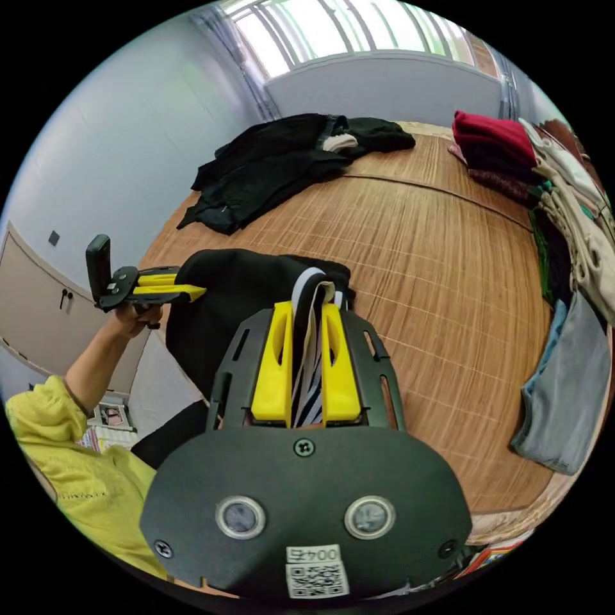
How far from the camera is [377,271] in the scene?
0.317m

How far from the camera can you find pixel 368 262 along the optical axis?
330mm

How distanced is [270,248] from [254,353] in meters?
0.406

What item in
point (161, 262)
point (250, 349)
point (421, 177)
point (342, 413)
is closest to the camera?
point (342, 413)

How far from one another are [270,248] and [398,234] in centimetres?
30.7

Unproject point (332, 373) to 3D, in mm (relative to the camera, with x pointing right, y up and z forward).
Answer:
(10, -26, 74)

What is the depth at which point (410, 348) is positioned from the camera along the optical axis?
0.247 m

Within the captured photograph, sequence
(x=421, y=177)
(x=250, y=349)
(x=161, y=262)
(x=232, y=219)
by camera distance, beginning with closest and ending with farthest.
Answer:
(x=250, y=349) → (x=421, y=177) → (x=232, y=219) → (x=161, y=262)

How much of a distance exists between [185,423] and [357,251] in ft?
1.853

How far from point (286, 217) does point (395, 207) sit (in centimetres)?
29.8

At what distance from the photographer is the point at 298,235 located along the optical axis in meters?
0.420

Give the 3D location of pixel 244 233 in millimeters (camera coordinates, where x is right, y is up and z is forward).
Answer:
(-204, 249, 508)

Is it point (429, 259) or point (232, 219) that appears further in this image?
point (232, 219)

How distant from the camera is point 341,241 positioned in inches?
14.59

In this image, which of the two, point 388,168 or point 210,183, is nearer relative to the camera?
point 388,168

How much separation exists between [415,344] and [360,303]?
0.377 ft

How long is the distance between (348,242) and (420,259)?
15.5 cm

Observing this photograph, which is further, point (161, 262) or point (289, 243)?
point (161, 262)

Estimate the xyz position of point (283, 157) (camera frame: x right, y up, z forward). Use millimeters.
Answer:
(-88, 531, 470)

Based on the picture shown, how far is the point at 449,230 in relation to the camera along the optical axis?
0.294m

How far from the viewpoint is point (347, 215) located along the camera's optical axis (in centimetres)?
39.7

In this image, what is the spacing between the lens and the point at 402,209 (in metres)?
0.353

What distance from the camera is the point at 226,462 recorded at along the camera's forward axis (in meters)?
0.039
